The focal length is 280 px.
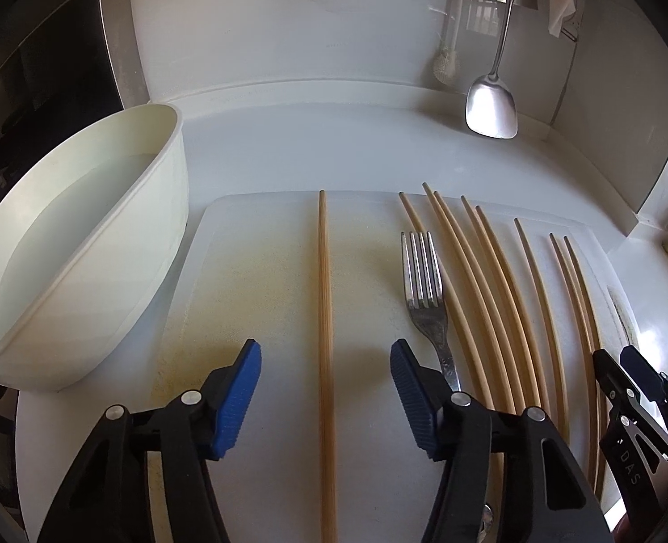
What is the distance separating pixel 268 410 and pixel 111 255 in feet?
0.334

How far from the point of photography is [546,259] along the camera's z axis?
0.566ft

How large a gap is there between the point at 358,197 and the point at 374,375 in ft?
0.425

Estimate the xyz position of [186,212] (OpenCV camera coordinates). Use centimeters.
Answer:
(-10.9, -4.4, 17.9)

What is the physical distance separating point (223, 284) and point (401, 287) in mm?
102

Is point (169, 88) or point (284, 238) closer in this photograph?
point (284, 238)

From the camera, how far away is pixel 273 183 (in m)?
0.221

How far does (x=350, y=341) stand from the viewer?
0.434 feet

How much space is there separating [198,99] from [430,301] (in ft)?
1.395

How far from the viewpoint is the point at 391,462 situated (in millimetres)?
97

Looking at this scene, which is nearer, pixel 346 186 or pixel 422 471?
pixel 422 471

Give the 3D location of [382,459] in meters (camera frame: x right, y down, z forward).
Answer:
(0.022, 0.082, 0.098)

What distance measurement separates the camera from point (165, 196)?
13.0 cm

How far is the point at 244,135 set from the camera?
0.936 feet

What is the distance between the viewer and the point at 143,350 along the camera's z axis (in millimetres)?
128

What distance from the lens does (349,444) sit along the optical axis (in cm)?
10.2

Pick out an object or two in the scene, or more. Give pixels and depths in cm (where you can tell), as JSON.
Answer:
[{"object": "white plastic basin", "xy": [80, 246]}, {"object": "silver metal fork", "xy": [424, 291], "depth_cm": 14.4}]

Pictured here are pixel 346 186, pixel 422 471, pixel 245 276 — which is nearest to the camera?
pixel 422 471
